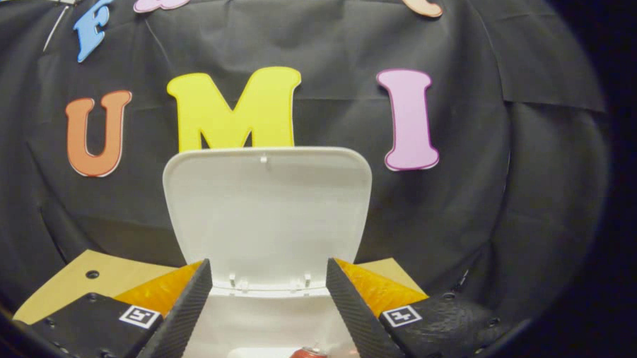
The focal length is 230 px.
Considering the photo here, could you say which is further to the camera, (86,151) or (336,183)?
(86,151)

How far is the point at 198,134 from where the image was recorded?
494mm

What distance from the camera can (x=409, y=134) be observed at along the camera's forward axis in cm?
55.9

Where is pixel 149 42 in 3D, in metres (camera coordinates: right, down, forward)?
(-0.463, -0.454, 0.399)

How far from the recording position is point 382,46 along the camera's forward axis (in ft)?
1.677

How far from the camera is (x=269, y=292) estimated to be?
234 mm

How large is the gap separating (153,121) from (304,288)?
57.2 centimetres

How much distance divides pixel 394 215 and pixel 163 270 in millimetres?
737

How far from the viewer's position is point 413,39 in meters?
0.503

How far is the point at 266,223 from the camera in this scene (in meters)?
0.204

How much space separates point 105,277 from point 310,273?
70.0 centimetres

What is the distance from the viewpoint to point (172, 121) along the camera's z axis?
477 mm

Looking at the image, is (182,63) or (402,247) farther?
(402,247)

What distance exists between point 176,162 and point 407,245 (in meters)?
0.719

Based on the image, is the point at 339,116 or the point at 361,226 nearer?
the point at 361,226

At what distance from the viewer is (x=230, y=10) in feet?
1.402

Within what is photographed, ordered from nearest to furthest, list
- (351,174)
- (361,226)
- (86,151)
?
(351,174) → (361,226) → (86,151)

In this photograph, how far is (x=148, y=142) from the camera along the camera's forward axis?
1.551ft

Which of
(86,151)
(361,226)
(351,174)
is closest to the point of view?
(351,174)

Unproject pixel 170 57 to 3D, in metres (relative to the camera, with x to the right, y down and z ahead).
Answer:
(-0.381, -0.374, 0.428)

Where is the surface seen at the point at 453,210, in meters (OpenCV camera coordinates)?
(0.463, 0.126, 0.661)

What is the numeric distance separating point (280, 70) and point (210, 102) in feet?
0.643

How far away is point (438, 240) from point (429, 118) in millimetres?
455
